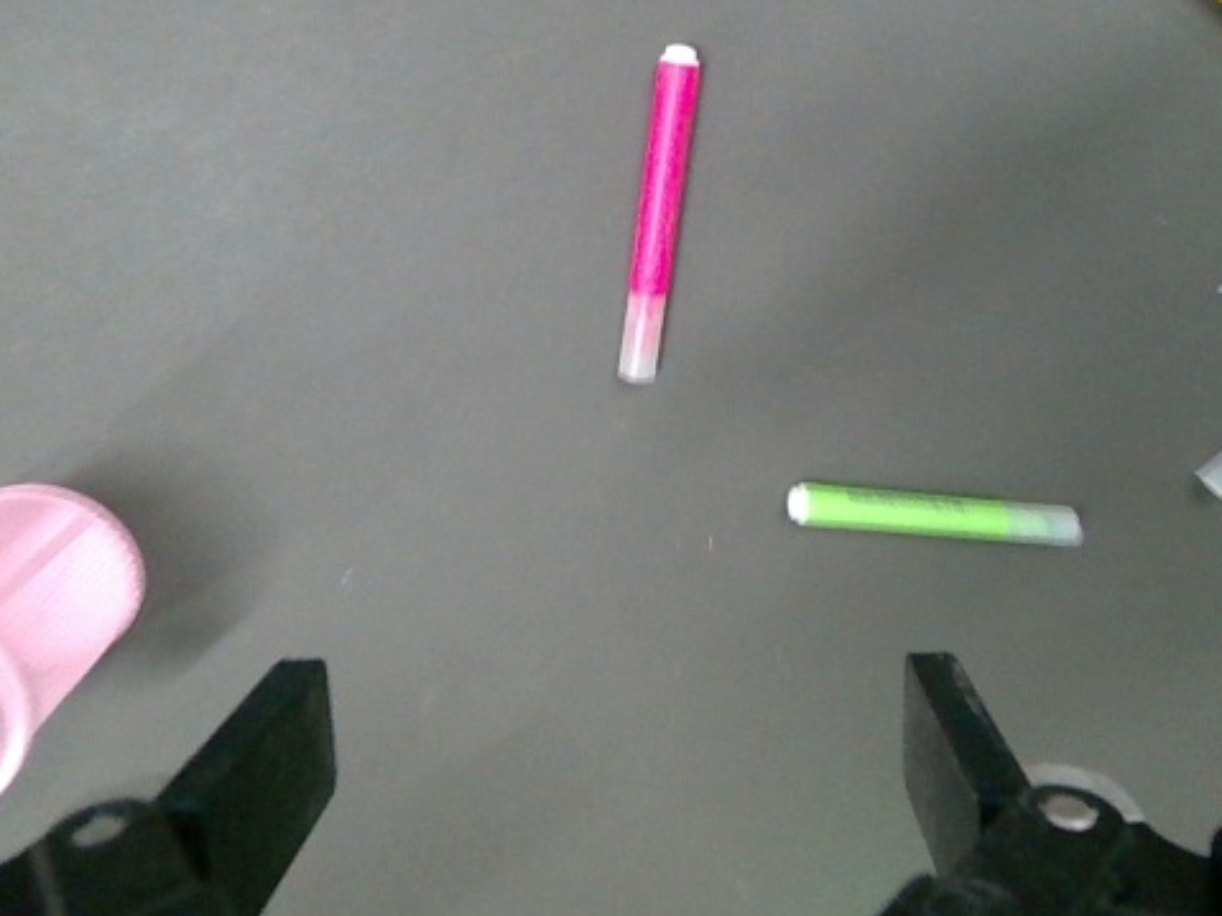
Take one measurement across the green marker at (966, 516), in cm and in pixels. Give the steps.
Physical size ≈ 13.6 cm
Edges: (788, 503), (1081, 525)
Size in the image = sqrt((1081 - 788)^2 + (525 - 503)^2) = 294 px
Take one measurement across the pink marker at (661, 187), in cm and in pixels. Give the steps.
Physical size ≈ 13.6 cm
Edges: (634, 382), (682, 46)
Size in the image = sqrt((682 - 634)^2 + (382 - 46)^2) = 339 px
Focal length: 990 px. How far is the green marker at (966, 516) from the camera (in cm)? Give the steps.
Depth = focal length * physical size / size in the image = 990 * 13.6 / 294 = 45.8 cm
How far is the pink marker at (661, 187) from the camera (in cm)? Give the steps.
Depth = focal length * physical size / size in the image = 990 * 13.6 / 339 = 39.7 cm
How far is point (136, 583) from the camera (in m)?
0.415
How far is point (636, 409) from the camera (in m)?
0.422
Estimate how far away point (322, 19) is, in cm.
37.2
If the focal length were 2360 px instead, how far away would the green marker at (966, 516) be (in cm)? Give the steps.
Depth = focal length * physical size / size in the image = 2360 * 13.6 / 294 = 109.2 cm
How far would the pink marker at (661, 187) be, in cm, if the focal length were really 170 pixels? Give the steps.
Depth = focal length * physical size / size in the image = 170 * 13.6 / 339 = 6.8 cm
